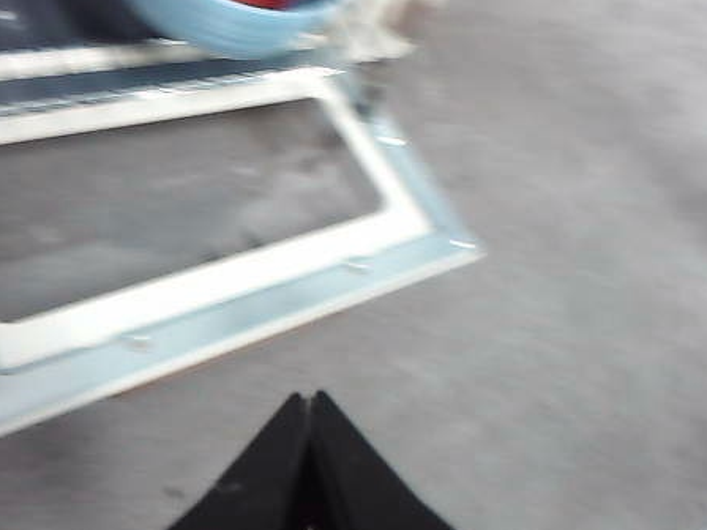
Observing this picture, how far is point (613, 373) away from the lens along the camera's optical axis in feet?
1.584

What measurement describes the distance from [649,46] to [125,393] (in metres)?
0.657

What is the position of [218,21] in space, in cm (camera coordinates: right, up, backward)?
(-6.5, 11.8, -34.0)

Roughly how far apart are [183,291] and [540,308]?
0.256 meters

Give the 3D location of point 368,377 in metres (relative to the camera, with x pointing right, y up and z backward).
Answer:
(0.008, -0.062, -0.397)

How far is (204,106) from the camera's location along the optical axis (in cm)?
41.3

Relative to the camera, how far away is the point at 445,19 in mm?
618

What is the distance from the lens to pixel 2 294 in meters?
0.332

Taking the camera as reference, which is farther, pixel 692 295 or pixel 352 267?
pixel 692 295

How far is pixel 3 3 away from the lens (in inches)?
15.20

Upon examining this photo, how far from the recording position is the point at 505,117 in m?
0.582

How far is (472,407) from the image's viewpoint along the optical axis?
0.418 m

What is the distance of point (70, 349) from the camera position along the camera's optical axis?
0.954 ft

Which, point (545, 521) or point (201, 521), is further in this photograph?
point (545, 521)

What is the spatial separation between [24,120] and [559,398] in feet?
1.127

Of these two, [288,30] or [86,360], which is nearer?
[86,360]

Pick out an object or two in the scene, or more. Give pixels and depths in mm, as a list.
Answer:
- door [172,311]: 320 mm

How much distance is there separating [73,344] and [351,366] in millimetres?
156
